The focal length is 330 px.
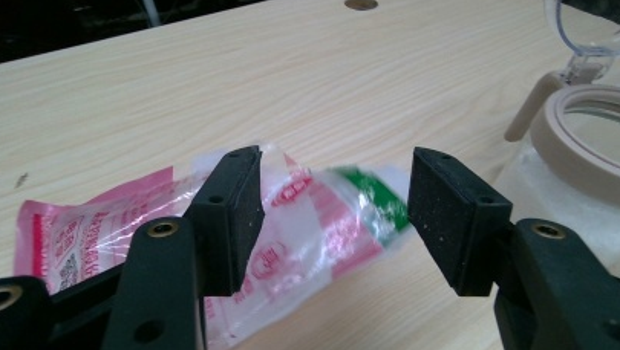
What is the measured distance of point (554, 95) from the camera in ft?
0.589

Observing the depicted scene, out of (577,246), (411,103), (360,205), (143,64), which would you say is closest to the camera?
(577,246)

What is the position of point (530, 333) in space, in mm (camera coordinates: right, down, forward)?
(42, 31, 63)

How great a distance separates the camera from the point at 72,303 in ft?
0.211

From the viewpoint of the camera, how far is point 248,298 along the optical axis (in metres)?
0.161

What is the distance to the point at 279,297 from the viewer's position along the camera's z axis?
0.158 metres

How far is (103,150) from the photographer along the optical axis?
0.287 m

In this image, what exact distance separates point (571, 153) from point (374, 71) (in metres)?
0.242

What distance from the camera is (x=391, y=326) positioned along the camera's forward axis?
0.190 meters

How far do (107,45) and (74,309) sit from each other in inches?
17.57

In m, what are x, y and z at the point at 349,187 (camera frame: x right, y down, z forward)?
(0.023, 0.007, 0.190)

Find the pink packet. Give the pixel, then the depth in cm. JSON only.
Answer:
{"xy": [104, 226], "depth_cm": 18.1}

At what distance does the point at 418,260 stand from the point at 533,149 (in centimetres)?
9.5

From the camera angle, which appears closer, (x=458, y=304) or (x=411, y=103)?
(x=458, y=304)

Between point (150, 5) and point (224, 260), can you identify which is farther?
point (150, 5)

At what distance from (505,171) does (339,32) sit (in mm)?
294

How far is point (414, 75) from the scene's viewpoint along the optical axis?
358 mm

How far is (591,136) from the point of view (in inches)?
7.60
